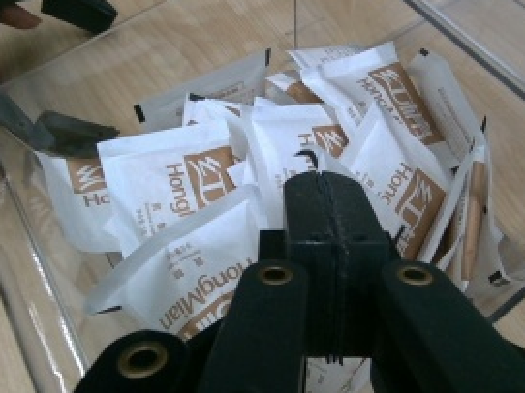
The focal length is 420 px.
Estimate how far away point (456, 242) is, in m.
0.14
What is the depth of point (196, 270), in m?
0.14
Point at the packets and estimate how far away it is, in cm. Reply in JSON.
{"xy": [165, 175], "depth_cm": 15.7}
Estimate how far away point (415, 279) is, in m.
0.07
